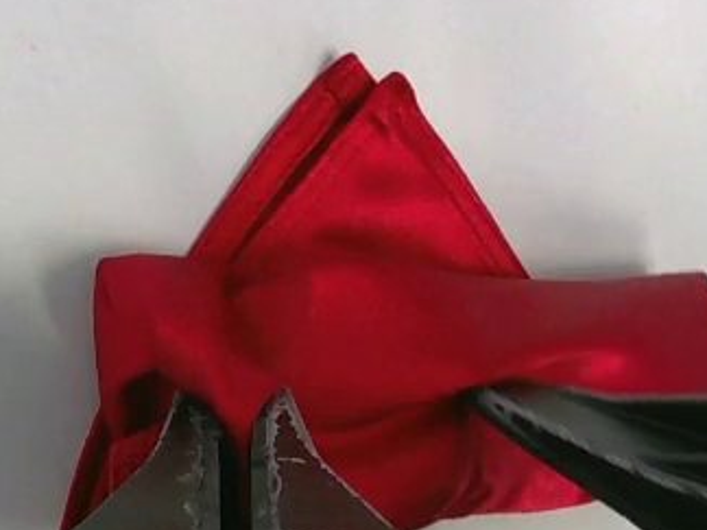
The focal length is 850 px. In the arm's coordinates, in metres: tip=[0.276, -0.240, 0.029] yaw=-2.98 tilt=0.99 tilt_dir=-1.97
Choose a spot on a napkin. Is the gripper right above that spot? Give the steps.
Napkin: at (396, 299)
Going straight down, the gripper lands at: (167, 380)
Error right in the image: about 0.043 m
Error up in the image: about 0.014 m
Image right, in the arm's axes = (cos(yaw), sin(yaw)) = (cos(-2.98), sin(-2.98)) = (-0.987, -0.161)
Image up, in the arm's axes = (-sin(yaw), cos(yaw)) = (0.161, -0.987)
Move = error right * image right + error up * image up = 0.043 * (-0.987, -0.161) + 0.014 * (0.161, -0.987) = (-0.040, -0.021) m
Target = tip + move = (0.276, -0.240) + (-0.040, -0.021) = (0.236, -0.261) m
Length of the move = sqrt((-0.040)^2 + (-0.021)^2) = 0.045 m
Lined up (within 0.02 m)? 0.045 >= 0.02, so no
